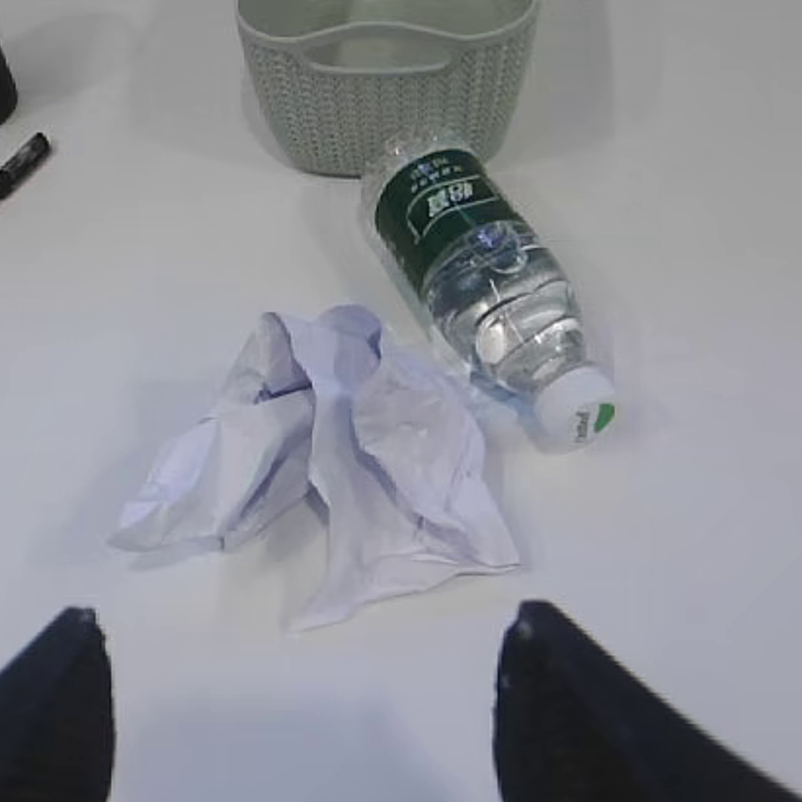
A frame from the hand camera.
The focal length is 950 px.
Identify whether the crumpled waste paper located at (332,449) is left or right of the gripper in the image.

Right

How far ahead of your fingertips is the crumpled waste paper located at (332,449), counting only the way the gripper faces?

Approximately 9.1 in

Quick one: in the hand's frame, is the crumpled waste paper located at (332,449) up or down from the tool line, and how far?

Down 3.3 in

